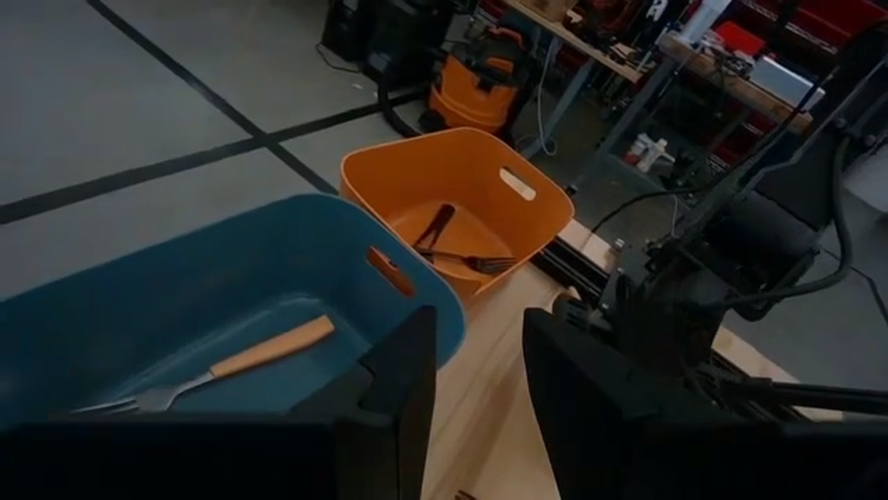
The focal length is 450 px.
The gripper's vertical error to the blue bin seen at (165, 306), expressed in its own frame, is 0.090 metres down.
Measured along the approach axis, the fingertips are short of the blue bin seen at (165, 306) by 0.193 metres.
